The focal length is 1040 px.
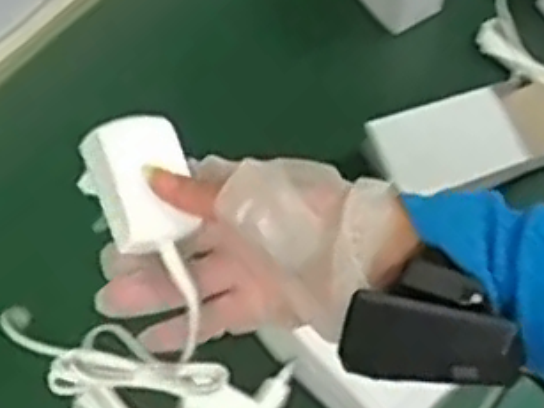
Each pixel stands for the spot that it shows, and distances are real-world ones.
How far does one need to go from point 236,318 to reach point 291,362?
0.151 m

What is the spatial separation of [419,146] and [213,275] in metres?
0.223

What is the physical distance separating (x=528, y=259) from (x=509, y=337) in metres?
0.041

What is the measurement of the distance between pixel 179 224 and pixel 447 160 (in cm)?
25.1

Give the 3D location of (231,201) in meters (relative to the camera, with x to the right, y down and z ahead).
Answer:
(-0.017, -0.001, 0.450)

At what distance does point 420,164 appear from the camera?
673 millimetres

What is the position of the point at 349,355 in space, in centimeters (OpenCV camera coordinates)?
(3.2, 6.2, 42.5)

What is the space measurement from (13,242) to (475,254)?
457mm

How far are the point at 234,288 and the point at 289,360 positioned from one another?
158mm

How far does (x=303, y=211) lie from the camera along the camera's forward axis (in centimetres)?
44.5

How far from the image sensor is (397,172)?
678 mm

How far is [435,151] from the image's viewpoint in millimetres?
673

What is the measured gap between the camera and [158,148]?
1.592 feet

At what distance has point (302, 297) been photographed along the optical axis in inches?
18.13

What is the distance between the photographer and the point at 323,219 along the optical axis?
44.5cm

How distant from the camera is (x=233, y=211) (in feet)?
1.479

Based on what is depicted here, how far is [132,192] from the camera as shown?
47.4cm

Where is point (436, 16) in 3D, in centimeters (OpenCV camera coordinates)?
(12.4, -14.1, 77.1)
